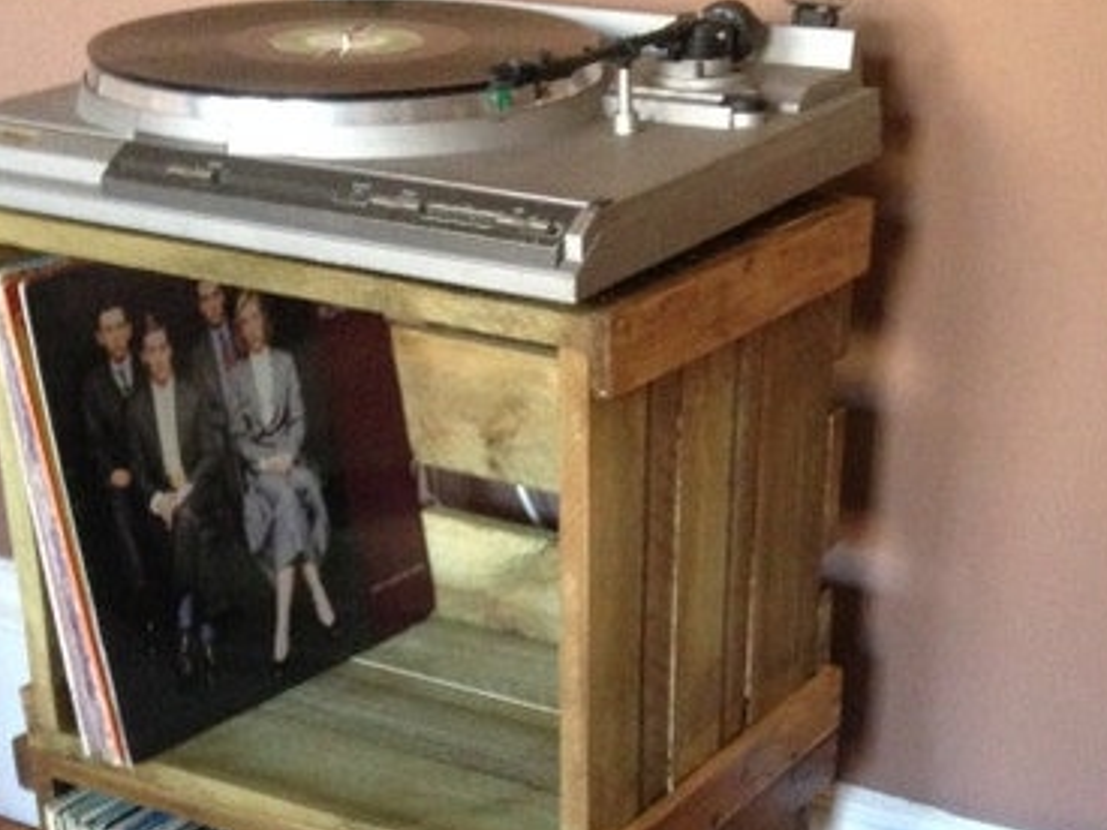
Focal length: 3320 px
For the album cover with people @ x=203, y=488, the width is 0.28 metres.
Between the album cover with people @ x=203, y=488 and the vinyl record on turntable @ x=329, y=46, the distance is 0.31 metres.
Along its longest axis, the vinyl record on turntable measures 0.29 metres.
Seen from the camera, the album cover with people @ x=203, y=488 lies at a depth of 2.10 metres.
